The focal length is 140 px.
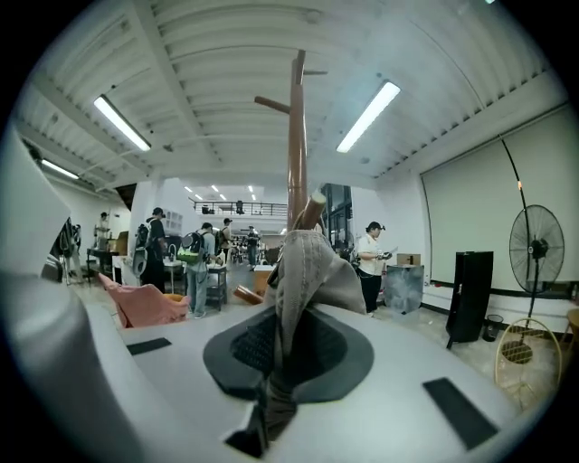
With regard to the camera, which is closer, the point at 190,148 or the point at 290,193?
the point at 290,193

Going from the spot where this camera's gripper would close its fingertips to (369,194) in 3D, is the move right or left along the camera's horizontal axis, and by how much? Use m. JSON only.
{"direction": "right", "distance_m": 2.499}

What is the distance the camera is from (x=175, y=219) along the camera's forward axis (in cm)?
394.1

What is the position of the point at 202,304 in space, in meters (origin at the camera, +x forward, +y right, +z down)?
(2.064, -1.617, 1.320)

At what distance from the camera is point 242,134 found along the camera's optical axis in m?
2.13

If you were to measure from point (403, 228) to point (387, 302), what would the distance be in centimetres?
177.5

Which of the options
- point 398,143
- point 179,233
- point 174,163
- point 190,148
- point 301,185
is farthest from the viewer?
point 179,233

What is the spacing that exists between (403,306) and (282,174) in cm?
389.0

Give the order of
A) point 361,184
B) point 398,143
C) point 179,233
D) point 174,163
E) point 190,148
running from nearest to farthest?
1. point 398,143
2. point 190,148
3. point 174,163
4. point 361,184
5. point 179,233

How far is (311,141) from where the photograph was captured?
2.11 m

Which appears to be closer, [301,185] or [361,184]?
[301,185]

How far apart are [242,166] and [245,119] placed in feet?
4.13

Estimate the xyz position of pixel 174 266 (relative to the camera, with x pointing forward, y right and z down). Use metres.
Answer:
(2.248, -2.384, 0.703)

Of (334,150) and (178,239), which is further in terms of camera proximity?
(178,239)

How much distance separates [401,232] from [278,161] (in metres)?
3.48

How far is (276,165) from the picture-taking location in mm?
3088

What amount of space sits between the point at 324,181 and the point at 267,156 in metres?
1.54

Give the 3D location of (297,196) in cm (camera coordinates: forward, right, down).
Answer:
(19.6, 0.9, -5.2)

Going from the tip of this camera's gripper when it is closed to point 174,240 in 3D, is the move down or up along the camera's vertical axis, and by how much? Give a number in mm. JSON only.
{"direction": "down", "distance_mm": 179}

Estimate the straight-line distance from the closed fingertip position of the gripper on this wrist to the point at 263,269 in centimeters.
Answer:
264.5

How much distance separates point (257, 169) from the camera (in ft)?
9.95

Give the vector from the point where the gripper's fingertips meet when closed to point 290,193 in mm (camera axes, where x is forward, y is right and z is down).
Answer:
(95, 7, -110)

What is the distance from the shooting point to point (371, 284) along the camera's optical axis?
2092 mm

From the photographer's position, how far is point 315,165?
10.154ft

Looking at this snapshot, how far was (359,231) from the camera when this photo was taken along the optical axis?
4.48 m

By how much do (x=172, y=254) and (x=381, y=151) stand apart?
5.22 metres

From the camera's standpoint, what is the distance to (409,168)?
2429 mm
